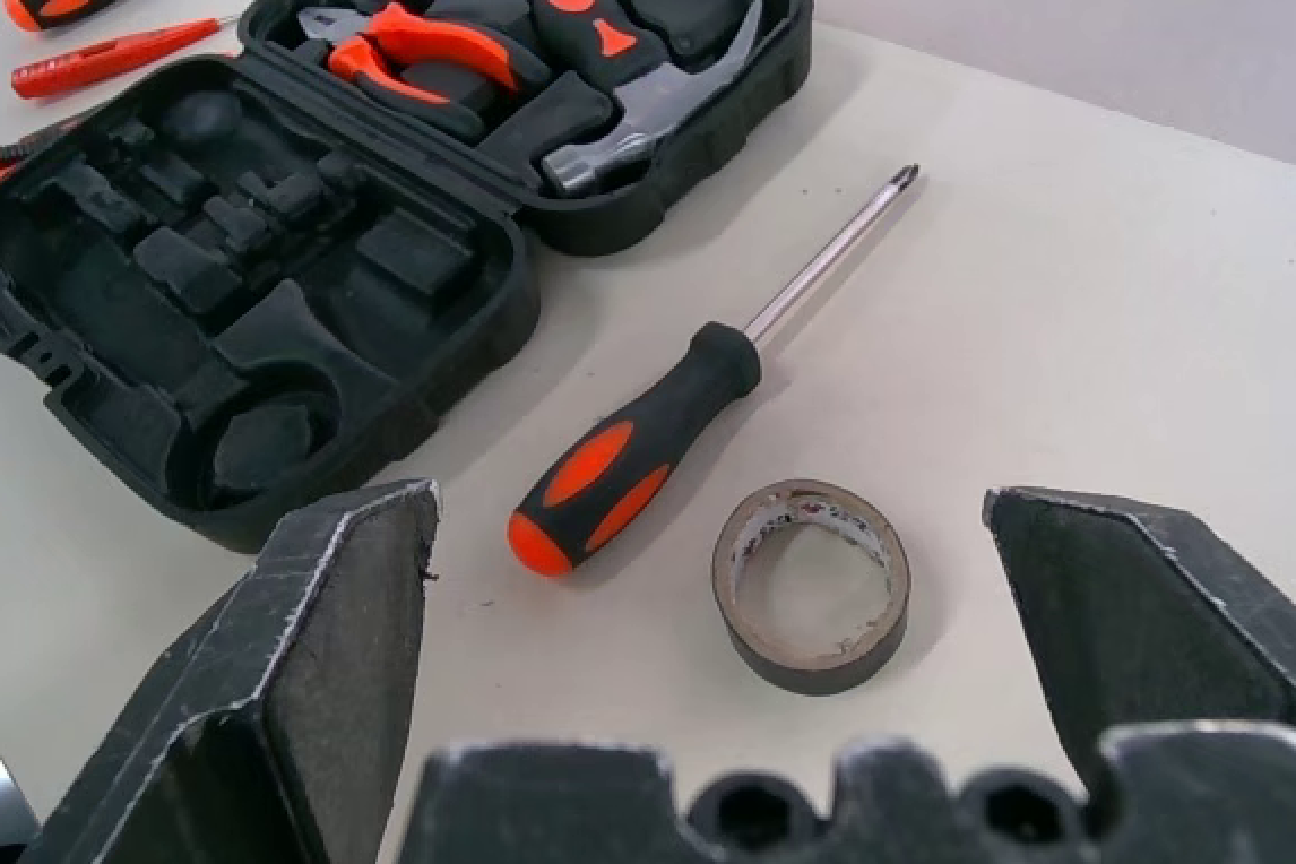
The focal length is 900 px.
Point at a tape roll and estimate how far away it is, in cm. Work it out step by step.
Pixel: (826, 505)
Edge pixels: (774, 484), (853, 687)
Size in pixels = sqrt((853 - 774)**2 + (687 - 484)**2) = 218 px
Actual size ~ 5.6 cm
Depth = focal length * actual size / size in pixels = 900 * 5.6 / 218 = 23.1 cm
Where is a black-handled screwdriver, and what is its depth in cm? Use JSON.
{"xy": [600, 487], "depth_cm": 23.8}
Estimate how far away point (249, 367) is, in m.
0.288
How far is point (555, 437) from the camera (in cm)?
27.7
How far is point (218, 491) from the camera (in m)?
0.273
